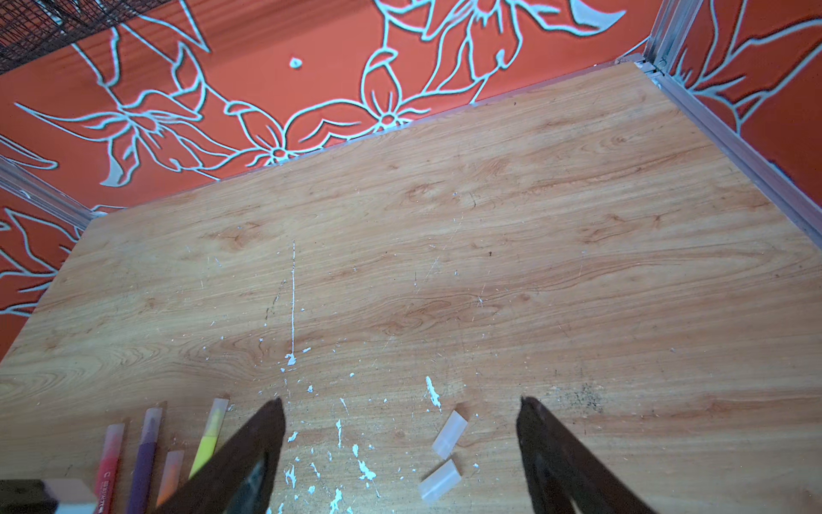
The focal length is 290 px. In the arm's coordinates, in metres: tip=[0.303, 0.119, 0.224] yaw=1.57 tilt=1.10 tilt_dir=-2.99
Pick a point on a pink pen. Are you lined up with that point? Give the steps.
Pink pen: pixel (107, 473)
Spot straight below the gripper: (471, 450)
Gap right in the image ≈ -0.408 m
Gap up in the image ≈ -0.020 m
Image right, in the arm's axes = (cos(yaw), sin(yaw)) = (cos(1.57), sin(1.57)) = (0.001, 1.000)
Image up, in the arm's axes = (-sin(yaw), cos(yaw)) = (-1.000, 0.001)
Move = gap right × image right + gap up × image up = -0.408 × (0.001, 1.000) + (-0.020) × (-1.000, 0.001) = (0.020, -0.408) m
New position = tip + move = (0.303, 0.119) + (0.020, -0.408) = (0.323, -0.289) m
Length of the move = √(0.020² + (-0.408)²) = 0.408 m
Lined up (within 0.02 m)? 0.408 ≥ 0.02, so no
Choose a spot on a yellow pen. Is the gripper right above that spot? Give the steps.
Yellow pen: pixel (215, 423)
Spot straight below the gripper: (471, 450)
Gap right in the image ≈ -0.284 m
Gap up in the image ≈ 0.024 m
Image right, in the arm's axes = (cos(yaw), sin(yaw)) = (cos(1.57), sin(1.57)) = (0.001, 1.000)
Image up, in the arm's axes = (-sin(yaw), cos(yaw)) = (-1.000, 0.001)
Move = gap right × image right + gap up × image up = -0.284 × (0.001, 1.000) + 0.024 × (-1.000, 0.001) = (-0.024, -0.284) m
New position = tip + move = (0.303, 0.119) + (-0.024, -0.284) = (0.279, -0.165) m
Length of the move = √((-0.024)² + (-0.284)²) = 0.285 m
Lined up (within 0.02 m)? 0.285 ≥ 0.02, so no
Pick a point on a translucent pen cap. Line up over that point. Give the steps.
Translucent pen cap: pixel (152, 420)
Spot straight below the gripper: (471, 450)
Gap right in the image ≈ -0.372 m
Gap up in the image ≈ 0.029 m
Image right, in the arm's axes = (cos(yaw), sin(yaw)) = (cos(1.57), sin(1.57)) = (0.001, 1.000)
Image up, in the arm's axes = (-sin(yaw), cos(yaw)) = (-1.000, 0.001)
Move = gap right × image right + gap up × image up = -0.372 × (0.001, 1.000) + 0.029 × (-1.000, 0.001) = (-0.029, -0.372) m
New position = tip + move = (0.303, 0.119) + (-0.029, -0.372) = (0.274, -0.253) m
Length of the move = √((-0.029)² + (-0.372)²) = 0.373 m
Lined up to begin with (within 0.02 m)? 0.373 ≥ 0.02, so no
